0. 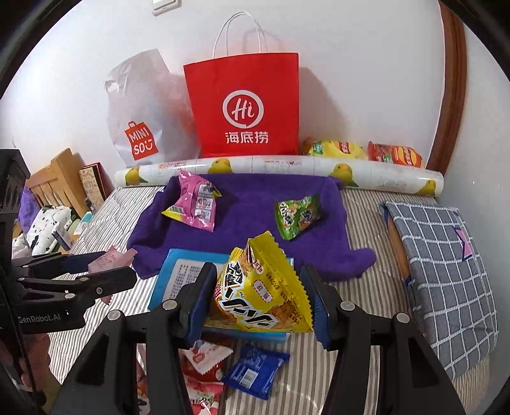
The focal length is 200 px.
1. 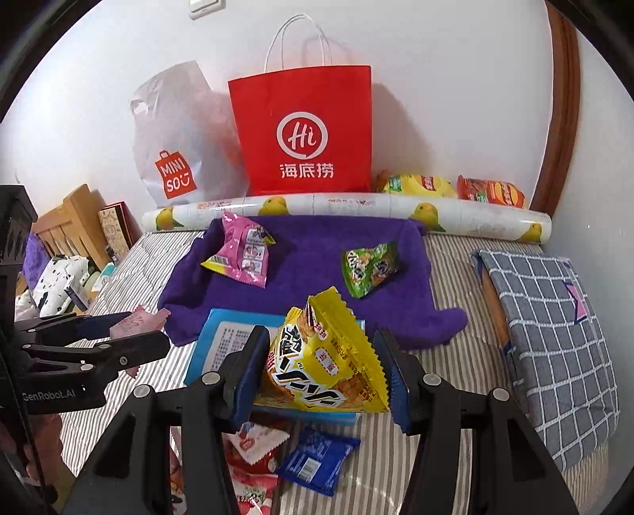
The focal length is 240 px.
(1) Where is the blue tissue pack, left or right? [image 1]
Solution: left
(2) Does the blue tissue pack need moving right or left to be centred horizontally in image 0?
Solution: right
